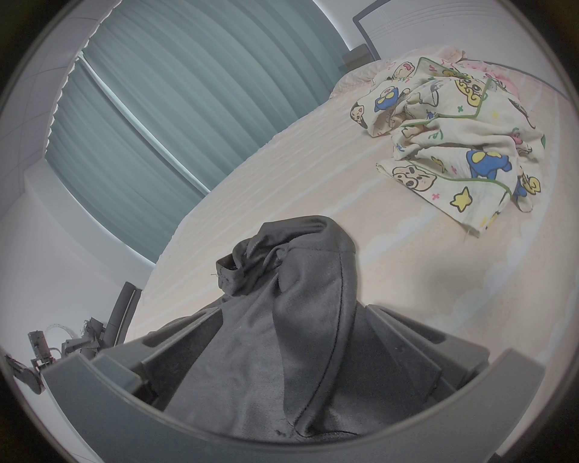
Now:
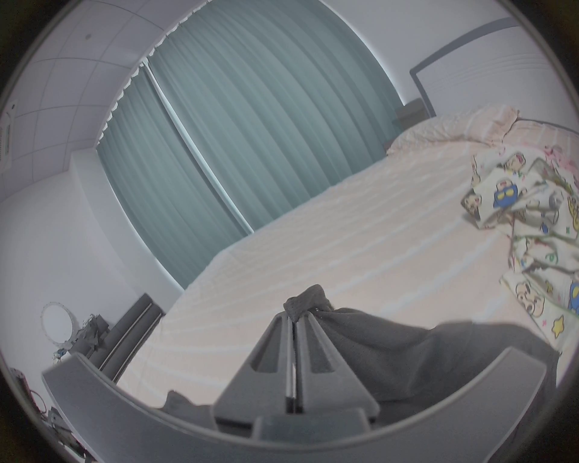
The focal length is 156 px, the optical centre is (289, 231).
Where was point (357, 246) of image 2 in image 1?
[276, 174]
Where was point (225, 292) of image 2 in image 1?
[186, 245]
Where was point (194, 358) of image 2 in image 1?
[164, 300]
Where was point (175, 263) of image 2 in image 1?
[147, 245]
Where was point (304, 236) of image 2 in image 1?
[244, 180]
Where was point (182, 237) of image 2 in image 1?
[147, 217]
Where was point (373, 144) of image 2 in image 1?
[320, 92]
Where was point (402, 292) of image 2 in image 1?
[294, 194]
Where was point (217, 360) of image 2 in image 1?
[178, 291]
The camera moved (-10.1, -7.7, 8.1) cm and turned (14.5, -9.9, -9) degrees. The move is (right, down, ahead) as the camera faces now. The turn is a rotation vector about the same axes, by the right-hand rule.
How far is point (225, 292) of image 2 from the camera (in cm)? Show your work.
Match in image 1: (186, 245)
Lens distortion: too large to triangulate
Depth by eye ~ 52.7 cm
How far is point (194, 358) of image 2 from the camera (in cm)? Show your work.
Match in image 1: (164, 300)
Lens distortion: too large to triangulate
Depth by eye ~ 28.5 cm
